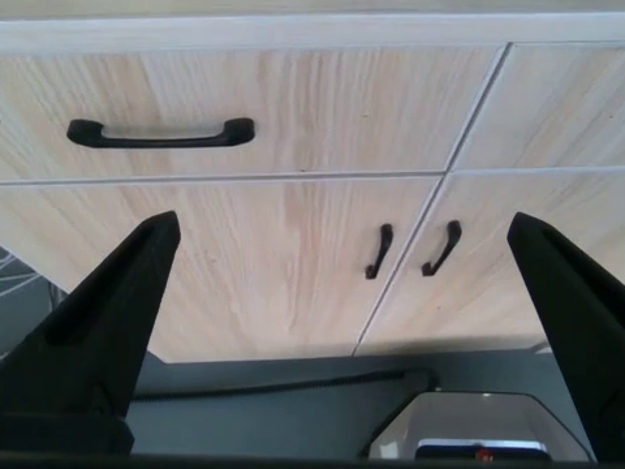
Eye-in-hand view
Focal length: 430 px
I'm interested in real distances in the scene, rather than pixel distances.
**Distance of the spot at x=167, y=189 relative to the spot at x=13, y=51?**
151 mm

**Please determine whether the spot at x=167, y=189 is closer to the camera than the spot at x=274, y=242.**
Yep

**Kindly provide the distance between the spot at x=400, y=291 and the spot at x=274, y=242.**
240 mm

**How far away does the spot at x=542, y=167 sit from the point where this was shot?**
374 mm

